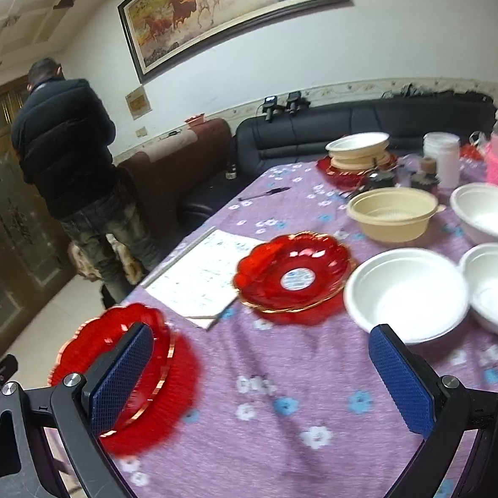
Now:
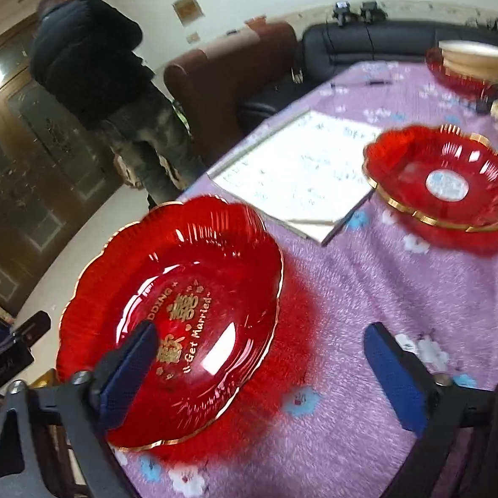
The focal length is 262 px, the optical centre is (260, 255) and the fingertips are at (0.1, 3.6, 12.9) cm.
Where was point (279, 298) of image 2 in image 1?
[180, 362]
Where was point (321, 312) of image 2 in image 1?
[202, 368]
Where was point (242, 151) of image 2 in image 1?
[165, 267]
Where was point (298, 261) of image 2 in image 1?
[191, 341]
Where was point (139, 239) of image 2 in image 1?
[98, 329]
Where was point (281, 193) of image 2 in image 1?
[186, 298]
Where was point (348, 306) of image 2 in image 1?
[217, 364]
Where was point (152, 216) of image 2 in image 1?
[106, 315]
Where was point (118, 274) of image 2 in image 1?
[86, 353]
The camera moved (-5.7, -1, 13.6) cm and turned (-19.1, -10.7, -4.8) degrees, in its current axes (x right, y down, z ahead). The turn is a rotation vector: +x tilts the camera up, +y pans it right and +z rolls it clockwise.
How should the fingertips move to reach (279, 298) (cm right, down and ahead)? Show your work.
Match in image 1: (180, 362)
Lens distortion: too large to triangulate
Depth by eye ≈ 18.0 cm
Right of the camera = (x - centre x) * depth / focal length = (279 - 260) * 18.0 / 262 = 1.3 cm
Down from the camera = (y - centre y) * depth / focal length = (298 - 255) * 18.0 / 262 = 3.0 cm
From the fingertips = (right, down, depth) - fingertips = (1.3, 3.0, 18.0) - (0.1, 3.6, 12.9) = (1.2, -0.6, 5.1) cm
Would the fingertips close on that exact spot? no
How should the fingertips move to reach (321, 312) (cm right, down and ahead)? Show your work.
Match in image 1: (202, 368)
Lens distortion: too large to triangulate
Depth by eye ≈ 16.2 cm
Right of the camera = (x - centre x) * depth / focal length = (321 - 260) * 16.2 / 262 = 3.8 cm
Down from the camera = (y - centre y) * depth / focal length = (312 - 255) * 16.2 / 262 = 3.5 cm
From the fingertips = (right, down, depth) - fingertips = (3.8, 3.5, 16.2) - (0.1, 3.6, 12.9) = (3.7, -0.1, 3.3) cm
Would the fingertips close on that exact spot? no
